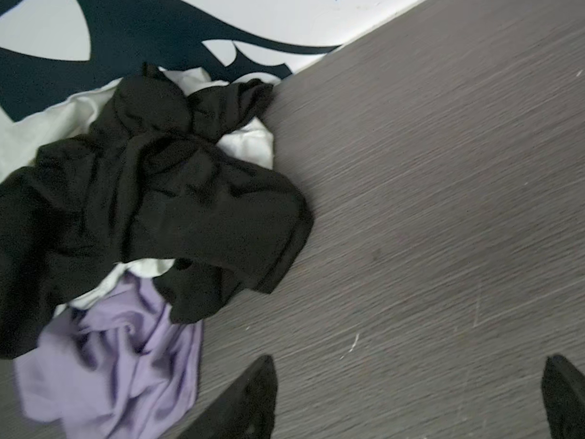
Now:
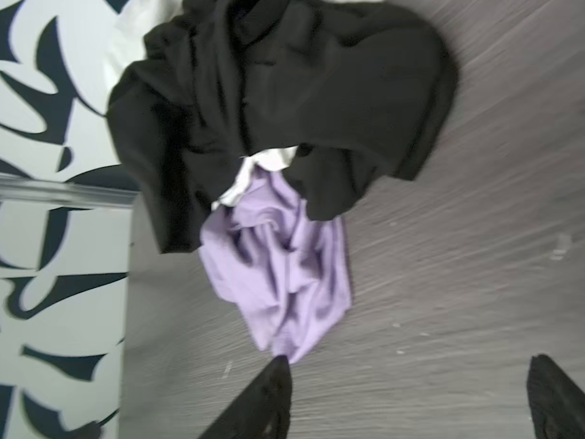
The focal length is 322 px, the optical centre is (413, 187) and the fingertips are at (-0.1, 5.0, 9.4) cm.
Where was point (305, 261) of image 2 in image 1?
[157, 362]
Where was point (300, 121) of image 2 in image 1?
[185, 242]
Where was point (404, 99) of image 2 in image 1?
[271, 236]
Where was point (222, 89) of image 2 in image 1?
[115, 205]
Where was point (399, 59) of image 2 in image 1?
[271, 210]
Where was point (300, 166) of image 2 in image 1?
[173, 277]
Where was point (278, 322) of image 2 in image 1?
[108, 430]
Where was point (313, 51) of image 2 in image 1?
[208, 193]
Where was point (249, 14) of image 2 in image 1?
[160, 153]
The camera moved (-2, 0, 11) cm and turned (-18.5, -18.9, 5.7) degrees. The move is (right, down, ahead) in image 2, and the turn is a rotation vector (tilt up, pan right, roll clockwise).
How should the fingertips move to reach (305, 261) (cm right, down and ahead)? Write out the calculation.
Same point in image 1: (157, 362)
Lens distortion: small, but non-square pixels can throw off triangulation
Depth ≈ 22.4 cm
Right of the camera ≈ -7.5 cm
Down from the camera ≈ 4.8 cm
From the fingertips = (right, down, depth) - fingertips = (-7.5, 4.8, 22.4) - (-0.1, 5.0, 9.4) = (-7.4, -0.2, 13.0) cm
Between the fingers? no
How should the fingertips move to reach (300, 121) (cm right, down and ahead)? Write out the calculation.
Same point in image 1: (185, 242)
Lens distortion: small, but non-square pixels can throw off triangulation
Depth ≈ 18.7 cm
Right of the camera ≈ -6.5 cm
Down from the camera ≈ -3.6 cm
From the fingertips = (right, down, depth) - fingertips = (-6.5, -3.6, 18.7) - (-0.1, 5.0, 9.4) = (-6.4, -8.6, 9.3) cm
Between the fingers? no
